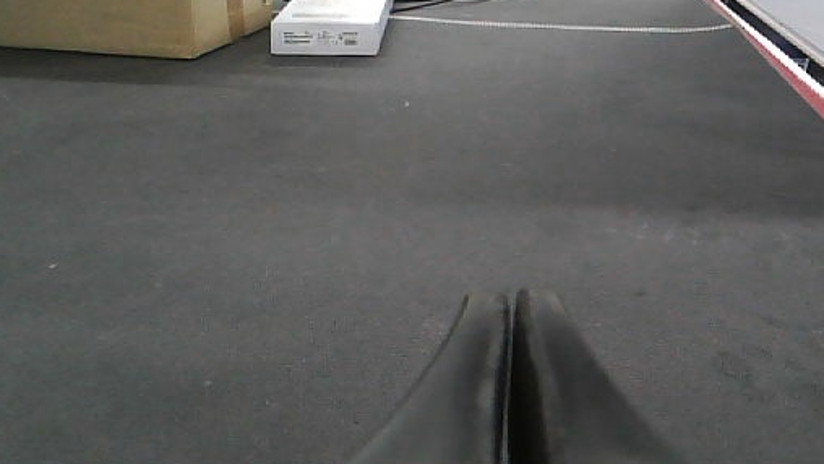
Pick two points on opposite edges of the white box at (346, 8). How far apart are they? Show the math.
Actual span ≈ 14.4 cm
Opposite edges: (284, 8), (390, 8)
Span in pixels = 390 − 284 = 106 px
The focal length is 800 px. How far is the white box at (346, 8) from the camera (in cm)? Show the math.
Distance from the camera = focal length × actual span / span in pixels = 800 × 14.4 / 106 = 108.7 cm
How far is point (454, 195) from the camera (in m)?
0.641
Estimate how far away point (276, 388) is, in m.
0.404
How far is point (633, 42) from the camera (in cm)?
119.1
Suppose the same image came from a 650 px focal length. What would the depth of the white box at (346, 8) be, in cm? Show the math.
Distance from the camera = focal length × actual span / span in pixels = 650 × 14.4 / 106 = 88.3 cm
